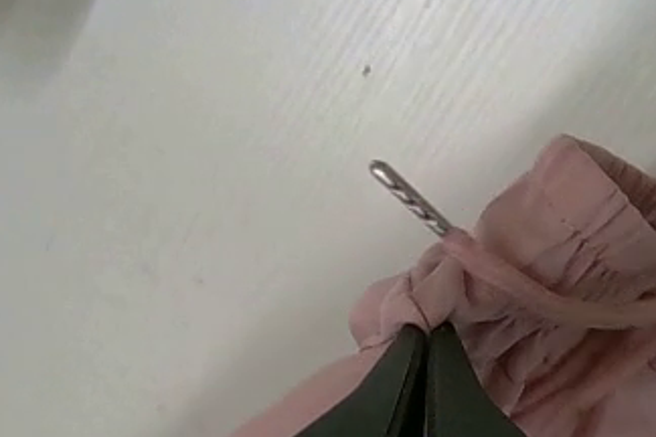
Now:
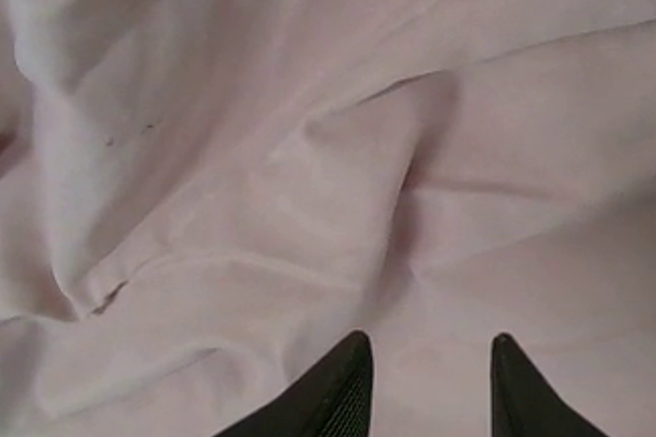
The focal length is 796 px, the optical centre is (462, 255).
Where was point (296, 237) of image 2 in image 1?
hidden
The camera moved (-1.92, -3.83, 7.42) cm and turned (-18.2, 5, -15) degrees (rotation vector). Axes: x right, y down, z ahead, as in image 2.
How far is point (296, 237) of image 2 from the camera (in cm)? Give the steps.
In image 1: hidden, so can't triangulate
Depth by eye ≈ 22.8 cm
